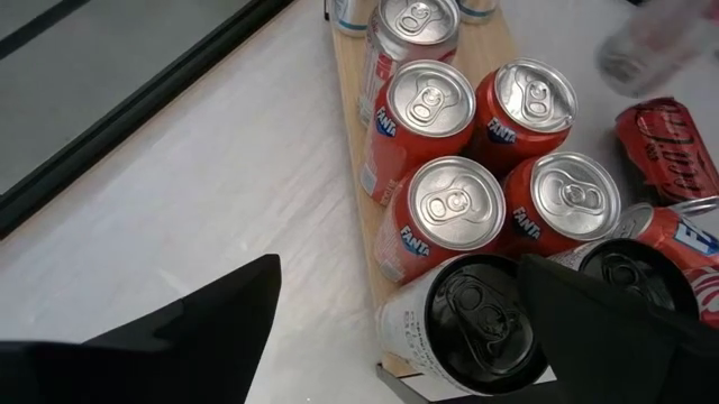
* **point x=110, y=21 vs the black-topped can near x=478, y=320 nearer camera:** The black-topped can near x=478, y=320
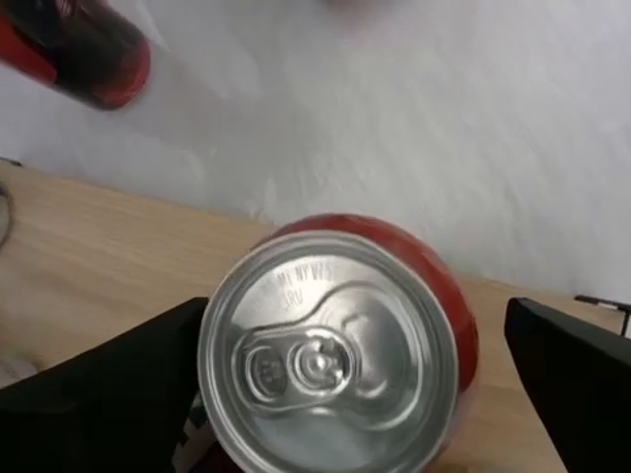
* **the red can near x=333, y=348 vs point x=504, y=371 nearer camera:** The red can near x=333, y=348
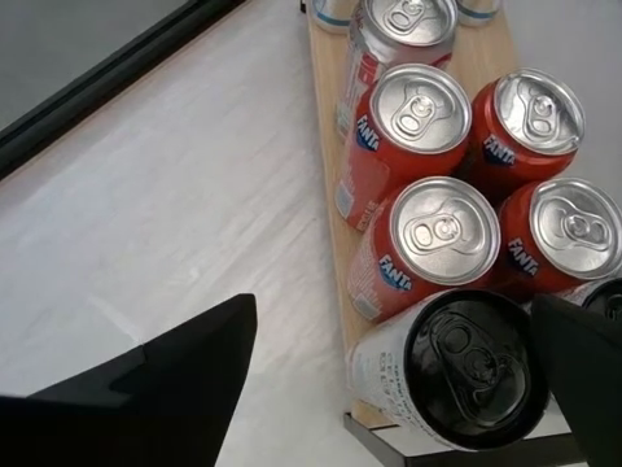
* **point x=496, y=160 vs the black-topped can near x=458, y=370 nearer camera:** The black-topped can near x=458, y=370
